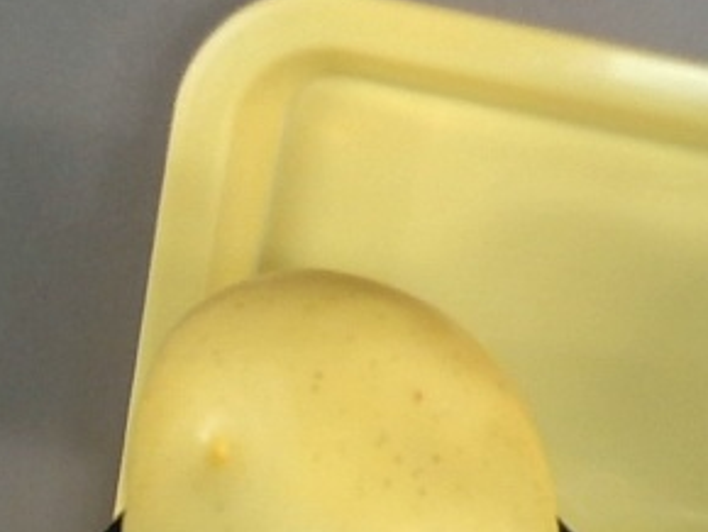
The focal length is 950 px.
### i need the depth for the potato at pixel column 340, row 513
The estimated depth of the potato at pixel column 340, row 513 from the camera is 11.6 cm.

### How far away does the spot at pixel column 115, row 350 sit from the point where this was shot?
From the viewpoint of this photo, the spot at pixel column 115, row 350 is 28.7 cm away.

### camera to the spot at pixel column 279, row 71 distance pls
The depth of the spot at pixel column 279, row 71 is 24.4 cm.

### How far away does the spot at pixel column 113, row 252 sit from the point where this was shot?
The range from the camera to the spot at pixel column 113, row 252 is 27.7 cm.

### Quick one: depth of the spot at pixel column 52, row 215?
The range from the camera to the spot at pixel column 52, row 215 is 27.5 cm.

